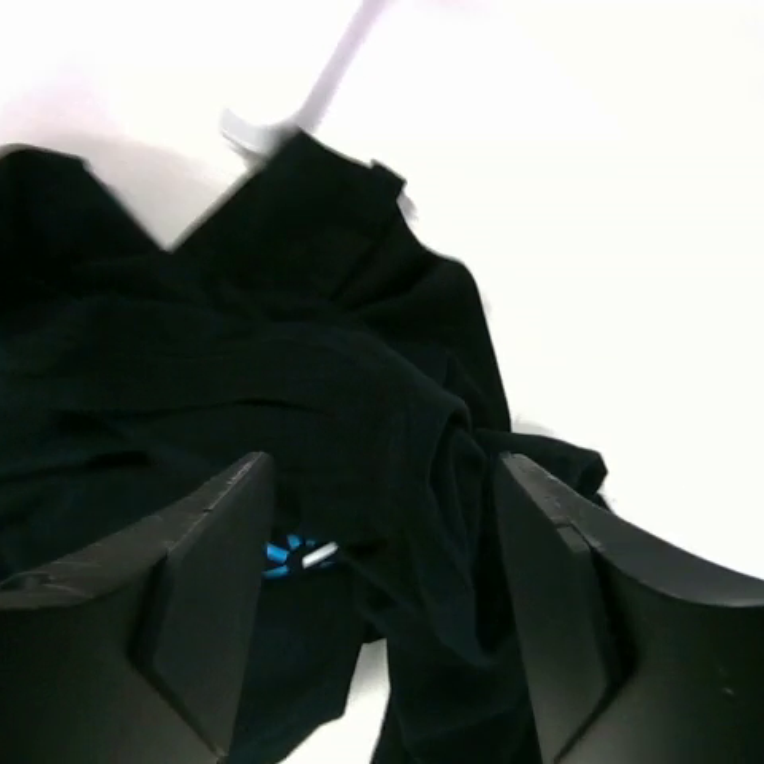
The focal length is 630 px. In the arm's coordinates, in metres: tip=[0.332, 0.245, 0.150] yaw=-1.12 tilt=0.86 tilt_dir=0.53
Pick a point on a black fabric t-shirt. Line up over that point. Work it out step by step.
Black fabric t-shirt: at (75, 373)
Spot straight below the gripper: (392, 455)
Gap right in the picture ≈ -0.115 m
Gap up in the picture ≈ 0.024 m
Picture right, in the arm's axes = (cos(yaw), sin(yaw)) = (cos(-1.12), sin(-1.12)) = (0.436, -0.900)
Picture up, in the arm's axes = (-sin(yaw), cos(yaw)) = (0.900, 0.436)
Move = gap right · picture right + gap up · picture up = -0.115 · (0.436, -0.900) + 0.024 · (0.900, 0.436) = (-0.029, 0.114) m
Goal = tip + move = (0.332, 0.245) + (-0.029, 0.114) = (0.303, 0.359) m
Distance to move = √((-0.029)² + 0.114²) = 0.118 m
Lined up before the move (within 0.02 m)? 0.118 ≥ 0.02, so no
